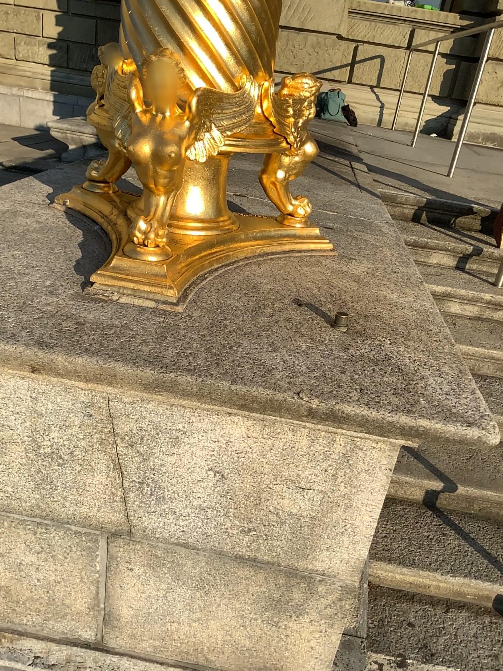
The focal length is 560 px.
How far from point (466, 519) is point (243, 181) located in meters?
1.62

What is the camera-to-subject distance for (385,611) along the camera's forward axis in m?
1.80

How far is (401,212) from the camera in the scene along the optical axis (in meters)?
3.02

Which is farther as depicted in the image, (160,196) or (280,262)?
(280,262)

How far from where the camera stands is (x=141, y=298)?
1.22 meters

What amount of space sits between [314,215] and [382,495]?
1.25 meters

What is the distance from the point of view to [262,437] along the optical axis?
3.83ft

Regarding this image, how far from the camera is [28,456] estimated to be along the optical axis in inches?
49.4

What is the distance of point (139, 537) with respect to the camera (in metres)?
1.32

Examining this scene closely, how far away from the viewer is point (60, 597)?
144 cm

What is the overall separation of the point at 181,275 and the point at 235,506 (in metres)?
0.53

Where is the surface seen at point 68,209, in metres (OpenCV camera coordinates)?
(-0.55, -0.36, 1.69)

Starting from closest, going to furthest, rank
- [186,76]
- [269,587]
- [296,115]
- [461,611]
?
[186,76], [269,587], [296,115], [461,611]

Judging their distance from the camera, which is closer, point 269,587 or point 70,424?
point 70,424

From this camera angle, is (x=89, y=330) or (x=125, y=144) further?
(x=125, y=144)

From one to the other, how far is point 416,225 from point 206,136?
206cm

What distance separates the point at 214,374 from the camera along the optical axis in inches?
39.4

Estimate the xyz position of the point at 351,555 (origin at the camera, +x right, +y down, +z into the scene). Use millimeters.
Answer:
(228, 517, 1266)

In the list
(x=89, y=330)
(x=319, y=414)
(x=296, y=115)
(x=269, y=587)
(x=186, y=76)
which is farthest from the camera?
(x=296, y=115)

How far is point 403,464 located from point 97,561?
1.17 metres

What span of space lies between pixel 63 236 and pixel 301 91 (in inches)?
29.4

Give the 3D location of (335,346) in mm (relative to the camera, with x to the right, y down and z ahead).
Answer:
(175, 37, 1150)

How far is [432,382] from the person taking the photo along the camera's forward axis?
107 centimetres
